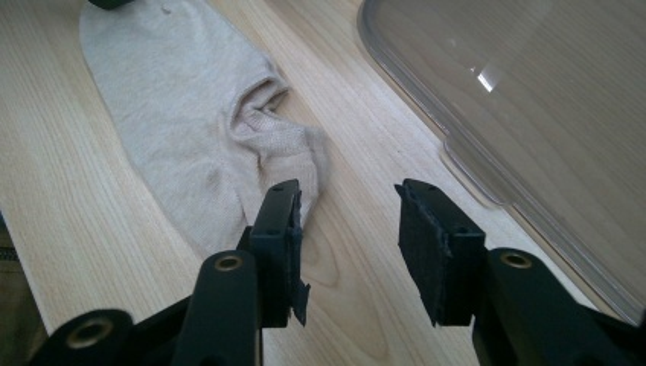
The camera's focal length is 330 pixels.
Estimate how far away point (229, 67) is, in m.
0.187
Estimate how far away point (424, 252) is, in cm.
8.1
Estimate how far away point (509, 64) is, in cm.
18.2
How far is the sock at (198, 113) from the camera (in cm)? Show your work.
True span ≈ 9.1 cm
Opposite edges: (130, 159), (273, 64)
Span in the image = √((273 − 130)² + (159 − 64)²) = 172 px
Distance from the camera = focal length × true span / span in the image = 330 × 9.1 / 172 = 17.5 cm
